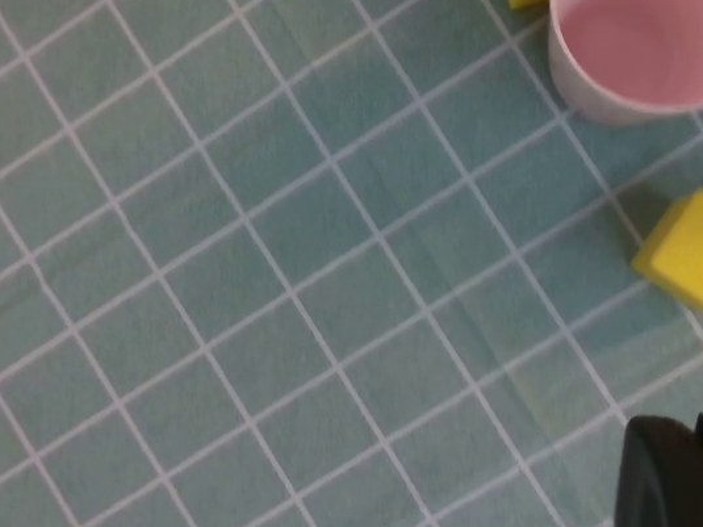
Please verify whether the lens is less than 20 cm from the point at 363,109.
No.
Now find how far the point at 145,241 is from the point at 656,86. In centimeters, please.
24.5 cm.
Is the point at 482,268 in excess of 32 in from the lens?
No.
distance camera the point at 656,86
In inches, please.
13.8 in.
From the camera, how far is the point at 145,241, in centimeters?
38.8 cm.
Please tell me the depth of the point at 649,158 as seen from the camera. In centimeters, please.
35.6 cm.
